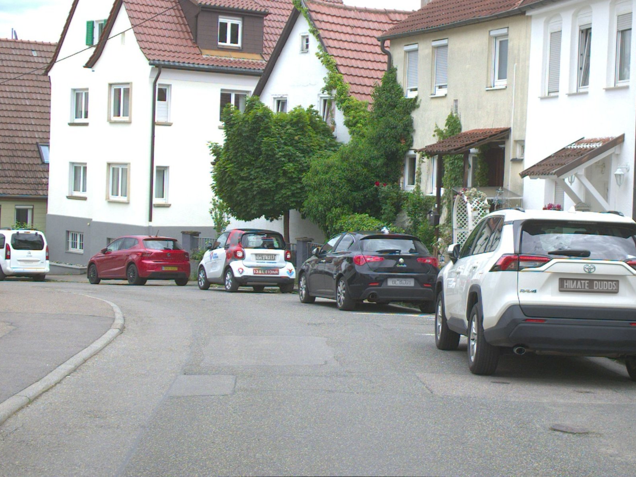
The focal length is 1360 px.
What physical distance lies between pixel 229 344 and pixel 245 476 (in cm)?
809

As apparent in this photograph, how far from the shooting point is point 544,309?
41.4 feet

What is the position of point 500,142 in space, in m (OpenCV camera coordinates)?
(3.97, -2.09, 29.60)

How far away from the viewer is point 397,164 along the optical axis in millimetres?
35172

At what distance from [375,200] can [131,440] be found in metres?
26.1

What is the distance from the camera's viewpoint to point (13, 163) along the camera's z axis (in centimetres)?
5787

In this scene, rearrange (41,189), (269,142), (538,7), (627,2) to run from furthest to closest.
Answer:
1. (41,189)
2. (269,142)
3. (538,7)
4. (627,2)

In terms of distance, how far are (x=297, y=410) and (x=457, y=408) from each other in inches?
51.2

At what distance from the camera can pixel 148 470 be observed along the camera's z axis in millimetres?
8176

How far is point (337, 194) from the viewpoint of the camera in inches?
1373

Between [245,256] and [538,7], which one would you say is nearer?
[538,7]

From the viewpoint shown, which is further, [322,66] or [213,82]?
[213,82]

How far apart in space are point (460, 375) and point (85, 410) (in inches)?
173

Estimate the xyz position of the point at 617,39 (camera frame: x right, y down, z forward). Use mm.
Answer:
(5515, -3633, 25034)

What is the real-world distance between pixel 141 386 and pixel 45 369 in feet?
3.62

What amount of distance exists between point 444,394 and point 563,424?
64.3 inches

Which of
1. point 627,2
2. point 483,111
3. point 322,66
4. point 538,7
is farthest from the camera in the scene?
point 322,66

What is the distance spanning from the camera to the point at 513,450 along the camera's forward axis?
9038 millimetres

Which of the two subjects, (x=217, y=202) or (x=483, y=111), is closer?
(x=483, y=111)

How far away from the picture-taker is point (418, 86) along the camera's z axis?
35.0 metres

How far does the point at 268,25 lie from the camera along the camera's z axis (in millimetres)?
50482

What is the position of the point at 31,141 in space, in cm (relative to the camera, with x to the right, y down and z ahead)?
(-1241, -418, 5902)

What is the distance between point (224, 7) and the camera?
49.2m
